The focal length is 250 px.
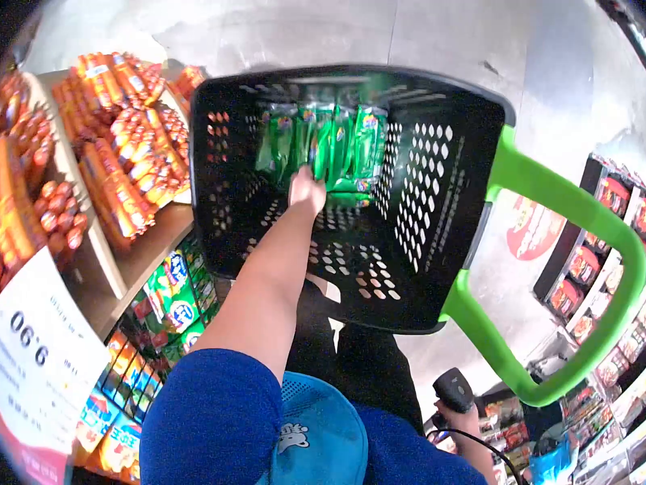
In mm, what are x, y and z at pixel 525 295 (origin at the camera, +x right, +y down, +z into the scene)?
(1245, 310, 1131)

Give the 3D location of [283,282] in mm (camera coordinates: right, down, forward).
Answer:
(-47, 47, 296)

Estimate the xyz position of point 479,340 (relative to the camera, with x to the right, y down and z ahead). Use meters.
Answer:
(0.207, 0.129, 0.265)

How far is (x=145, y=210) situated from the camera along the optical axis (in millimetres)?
280

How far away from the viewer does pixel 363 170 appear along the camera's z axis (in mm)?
614

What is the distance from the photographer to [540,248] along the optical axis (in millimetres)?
953

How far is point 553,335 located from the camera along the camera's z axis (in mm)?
1414

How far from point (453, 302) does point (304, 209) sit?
0.929 feet

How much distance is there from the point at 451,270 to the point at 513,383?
0.195 metres

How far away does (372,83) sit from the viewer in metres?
0.522

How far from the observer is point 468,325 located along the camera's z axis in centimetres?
28.9

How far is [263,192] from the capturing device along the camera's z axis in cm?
74.2

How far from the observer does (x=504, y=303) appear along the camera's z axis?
1.161 meters

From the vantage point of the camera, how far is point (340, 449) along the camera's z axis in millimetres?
159
